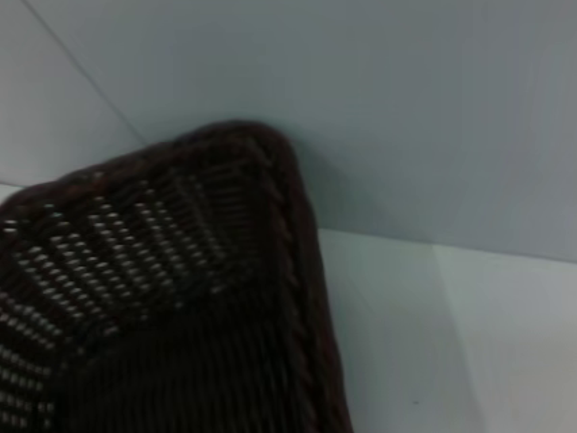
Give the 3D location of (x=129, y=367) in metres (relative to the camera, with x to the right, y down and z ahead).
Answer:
(-0.096, 0.091, 0.491)

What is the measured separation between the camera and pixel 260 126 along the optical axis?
0.391m

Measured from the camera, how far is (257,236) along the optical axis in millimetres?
454

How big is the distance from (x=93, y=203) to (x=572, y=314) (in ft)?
0.844

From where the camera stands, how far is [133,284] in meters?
0.493

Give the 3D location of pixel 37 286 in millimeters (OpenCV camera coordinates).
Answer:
(-147, 41, 476)

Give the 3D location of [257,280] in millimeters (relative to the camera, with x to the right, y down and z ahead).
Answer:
(-18, 38, 485)

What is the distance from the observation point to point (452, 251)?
0.464 metres

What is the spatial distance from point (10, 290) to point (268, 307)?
0.148m

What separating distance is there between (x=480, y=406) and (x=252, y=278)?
5.88 inches

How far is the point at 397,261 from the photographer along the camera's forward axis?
0.473 meters

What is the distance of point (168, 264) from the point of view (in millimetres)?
484

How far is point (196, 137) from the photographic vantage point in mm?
405

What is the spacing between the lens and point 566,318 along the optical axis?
425 millimetres

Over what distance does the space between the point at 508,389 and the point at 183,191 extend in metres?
0.195

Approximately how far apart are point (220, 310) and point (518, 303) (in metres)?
0.169

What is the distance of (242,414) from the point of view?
0.444m

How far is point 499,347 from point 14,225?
0.875 feet
